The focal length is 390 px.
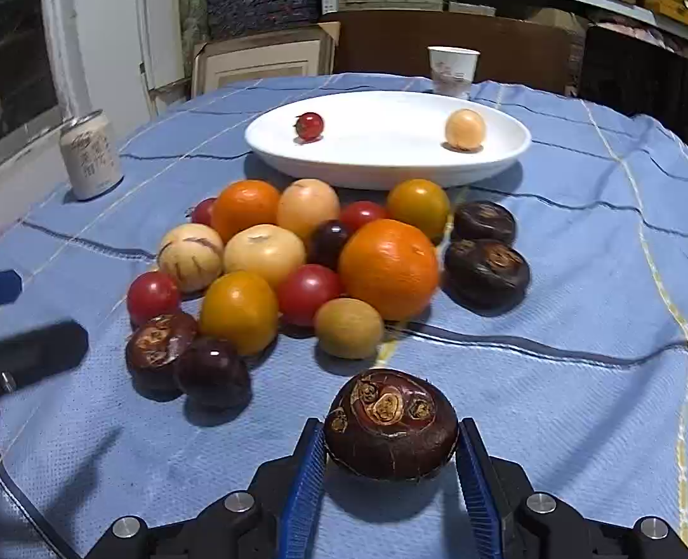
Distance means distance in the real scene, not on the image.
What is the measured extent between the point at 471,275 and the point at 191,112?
57.1 cm

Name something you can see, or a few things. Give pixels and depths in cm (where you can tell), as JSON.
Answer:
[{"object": "tablecloth", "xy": [612, 292], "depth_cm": 19.1}, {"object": "tomatoes", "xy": [308, 294], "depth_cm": 17.8}, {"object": "dark water chestnut", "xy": [392, 424]}, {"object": "white plate", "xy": [390, 167], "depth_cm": 24.0}]

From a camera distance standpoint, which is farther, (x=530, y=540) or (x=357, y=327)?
(x=357, y=327)

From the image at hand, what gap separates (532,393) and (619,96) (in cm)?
131.2

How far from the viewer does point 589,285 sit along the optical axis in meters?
0.20

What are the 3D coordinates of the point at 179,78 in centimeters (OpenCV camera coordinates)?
(-74.5, -90.2, 146.6)

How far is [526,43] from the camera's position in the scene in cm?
105.4

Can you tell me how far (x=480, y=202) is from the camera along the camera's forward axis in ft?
0.77

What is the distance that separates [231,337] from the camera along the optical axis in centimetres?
16.0

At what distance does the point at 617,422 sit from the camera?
120 millimetres

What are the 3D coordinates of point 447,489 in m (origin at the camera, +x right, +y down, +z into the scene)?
(0.035, 0.073, 0.120)

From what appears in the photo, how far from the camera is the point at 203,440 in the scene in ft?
0.47

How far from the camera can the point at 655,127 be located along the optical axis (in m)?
0.45

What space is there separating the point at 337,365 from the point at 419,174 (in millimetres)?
139

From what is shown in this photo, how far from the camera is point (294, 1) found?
130.1 centimetres

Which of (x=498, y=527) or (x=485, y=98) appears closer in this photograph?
(x=498, y=527)

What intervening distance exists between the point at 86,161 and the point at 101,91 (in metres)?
1.20

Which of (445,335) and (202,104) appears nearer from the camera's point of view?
(445,335)
